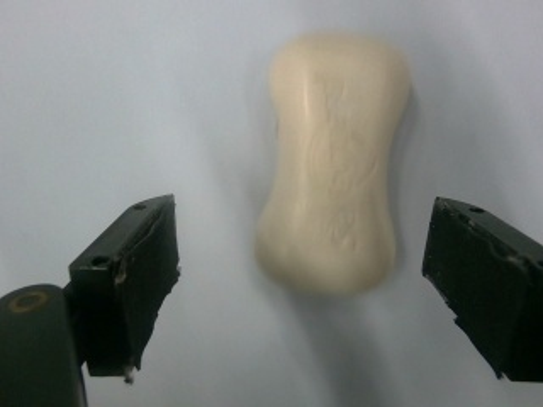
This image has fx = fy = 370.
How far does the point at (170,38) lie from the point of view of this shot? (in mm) 155 mm
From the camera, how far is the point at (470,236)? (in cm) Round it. 8 cm
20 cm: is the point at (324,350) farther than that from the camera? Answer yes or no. no
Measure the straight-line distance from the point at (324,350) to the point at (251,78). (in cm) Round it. 12 cm
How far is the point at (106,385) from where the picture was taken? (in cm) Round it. 16 cm
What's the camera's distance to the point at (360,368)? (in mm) 159 mm
